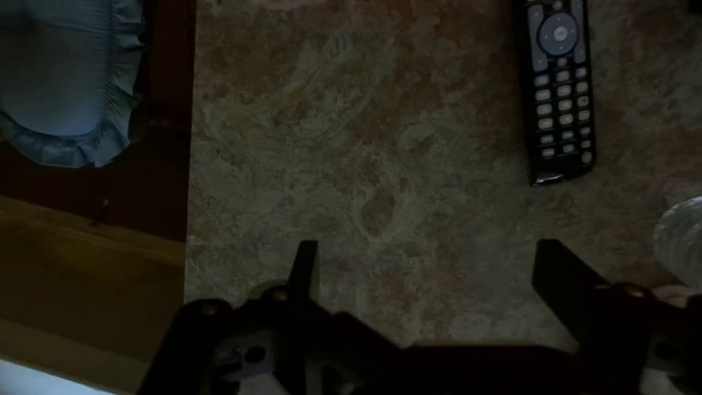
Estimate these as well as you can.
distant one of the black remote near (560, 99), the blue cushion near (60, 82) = blue cushion
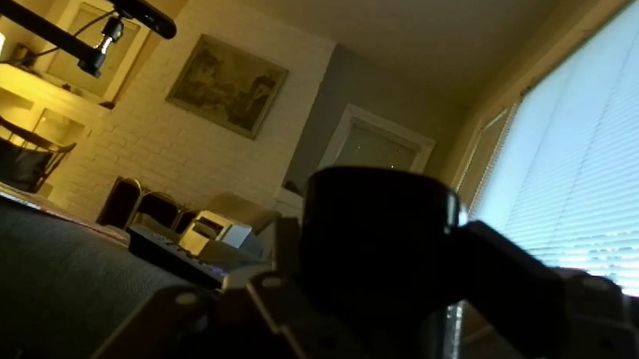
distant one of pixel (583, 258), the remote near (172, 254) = pixel (583, 258)
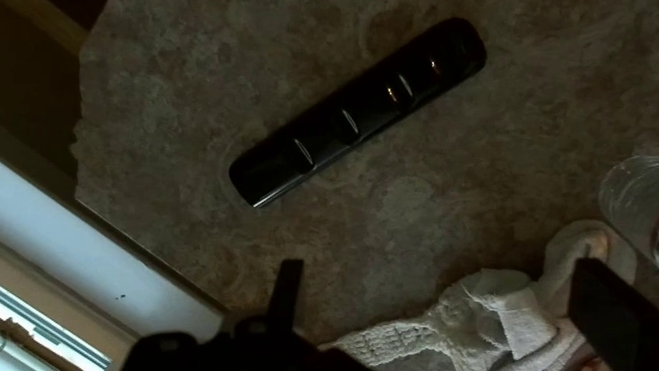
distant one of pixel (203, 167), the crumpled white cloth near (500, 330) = pixel (203, 167)
